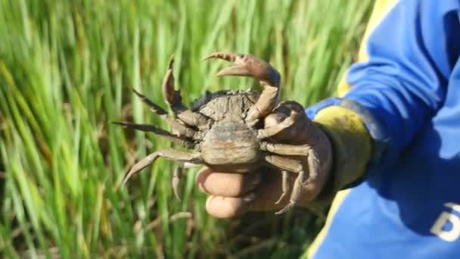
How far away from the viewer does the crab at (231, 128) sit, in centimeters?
Looks like 88.8 cm.
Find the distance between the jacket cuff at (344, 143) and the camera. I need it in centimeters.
About 96.8 cm from the camera.
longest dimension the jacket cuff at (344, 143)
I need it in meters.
It's 0.087 m long.
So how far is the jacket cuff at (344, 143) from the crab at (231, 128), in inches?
Roughly 5.3 in in a straight line.
